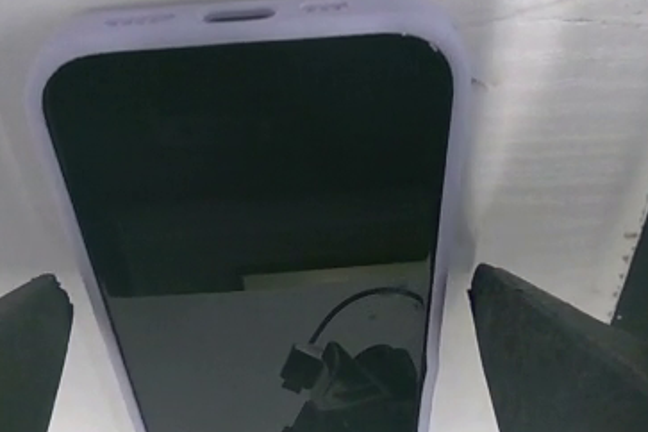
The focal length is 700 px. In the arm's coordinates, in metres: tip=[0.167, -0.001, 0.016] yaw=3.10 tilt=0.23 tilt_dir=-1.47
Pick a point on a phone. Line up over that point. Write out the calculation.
Phone: pixel (257, 156)
Where the gripper would land: (270, 282)
Gap right in the picture ≈ -0.002 m
Gap up in the picture ≈ 0.032 m
Picture right, in the arm's axes = (cos(yaw), sin(yaw)) = (cos(3.10), sin(3.10)) = (-0.999, 0.042)
Picture up, in the arm's axes = (-sin(yaw), cos(yaw)) = (-0.042, -0.999)
Move = gap right · picture right + gap up · picture up = -0.002 · (-0.999, 0.042) + 0.032 · (-0.042, -0.999) = (0.001, -0.032) m
Goal = tip + move = (0.167, -0.001) + (0.001, -0.032) = (0.168, -0.033) m
Length of the move = √(0.001² + (-0.032)²) = 0.032 m
Lined up before the move (within 0.02 m)? 0.032 ≥ 0.02, so no
